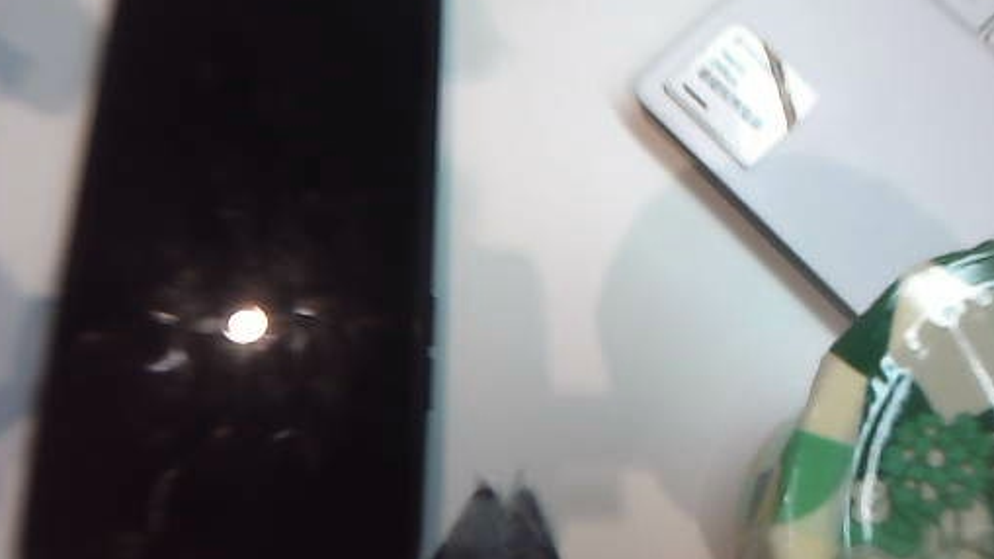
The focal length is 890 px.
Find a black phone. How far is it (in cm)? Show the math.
Pixel: (229, 444)
Edge pixels: (65, 265), (429, 285)
Size in the image = √((429 − 65)² + (285 − 265)²) = 365 px
Real size ≈ 8.0 cm
Distance from the camera = focal length × real size ÷ size in the image = 890 × 8.0 ÷ 365 = 19.5 cm
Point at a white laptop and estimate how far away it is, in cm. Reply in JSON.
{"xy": [953, 69], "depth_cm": 23.6}
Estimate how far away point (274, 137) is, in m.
0.212
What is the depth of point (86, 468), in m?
0.184
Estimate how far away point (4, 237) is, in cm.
20.8
